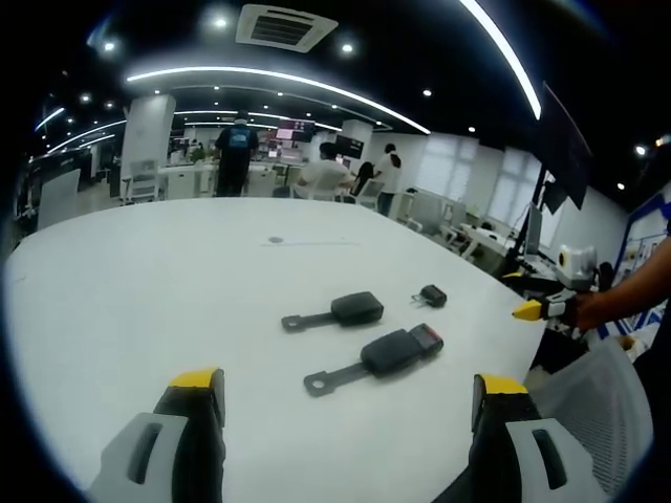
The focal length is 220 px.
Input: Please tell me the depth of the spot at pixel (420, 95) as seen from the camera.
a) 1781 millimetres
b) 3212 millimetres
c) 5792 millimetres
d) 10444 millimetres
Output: b) 3212 millimetres
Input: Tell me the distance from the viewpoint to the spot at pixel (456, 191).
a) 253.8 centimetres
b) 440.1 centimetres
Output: b) 440.1 centimetres
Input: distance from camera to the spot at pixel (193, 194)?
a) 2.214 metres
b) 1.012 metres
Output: a) 2.214 metres
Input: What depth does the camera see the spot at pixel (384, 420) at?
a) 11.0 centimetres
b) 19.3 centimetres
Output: b) 19.3 centimetres
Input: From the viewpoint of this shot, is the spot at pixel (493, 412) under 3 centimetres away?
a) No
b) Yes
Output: a) No
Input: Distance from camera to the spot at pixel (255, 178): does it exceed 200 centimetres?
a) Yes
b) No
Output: a) Yes
